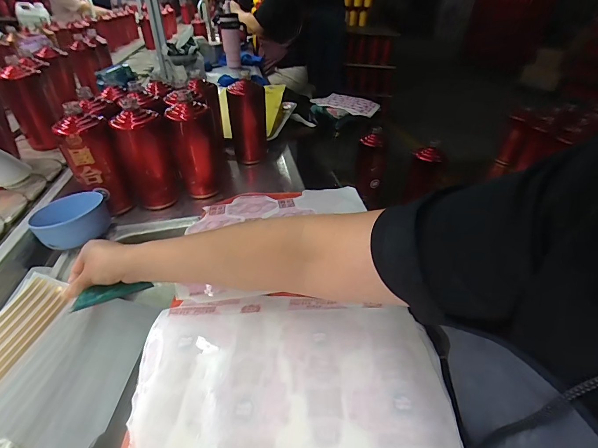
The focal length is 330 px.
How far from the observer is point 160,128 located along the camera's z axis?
55.8 centimetres

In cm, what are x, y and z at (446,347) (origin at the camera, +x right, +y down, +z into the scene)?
(15.4, 12.9, 34.1)

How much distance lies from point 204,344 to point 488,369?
0.940ft

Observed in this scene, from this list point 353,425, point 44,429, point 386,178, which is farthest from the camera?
point 386,178

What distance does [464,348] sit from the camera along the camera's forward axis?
303mm

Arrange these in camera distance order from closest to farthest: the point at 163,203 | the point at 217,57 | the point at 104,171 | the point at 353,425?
the point at 353,425 < the point at 104,171 < the point at 163,203 < the point at 217,57

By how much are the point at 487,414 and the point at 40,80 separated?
36.98 inches

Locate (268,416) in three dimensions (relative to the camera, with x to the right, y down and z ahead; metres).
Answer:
(-0.030, 0.185, 0.315)

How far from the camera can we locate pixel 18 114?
0.700 m

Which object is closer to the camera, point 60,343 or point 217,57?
point 60,343

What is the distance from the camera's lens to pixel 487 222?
0.715ft

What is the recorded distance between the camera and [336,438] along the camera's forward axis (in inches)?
11.60

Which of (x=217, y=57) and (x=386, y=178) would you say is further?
(x=217, y=57)

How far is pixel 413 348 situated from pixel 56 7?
2672 millimetres

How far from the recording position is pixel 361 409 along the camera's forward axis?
31.5cm

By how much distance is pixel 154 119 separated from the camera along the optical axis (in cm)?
54.3

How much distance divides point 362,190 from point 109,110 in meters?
0.663

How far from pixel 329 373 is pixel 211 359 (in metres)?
0.130

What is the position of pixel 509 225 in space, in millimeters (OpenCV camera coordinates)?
(133, 1, 206)

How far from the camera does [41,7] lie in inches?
57.59

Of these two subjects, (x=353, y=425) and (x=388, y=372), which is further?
(x=388, y=372)

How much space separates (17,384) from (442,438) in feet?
1.478

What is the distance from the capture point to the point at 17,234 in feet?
1.637
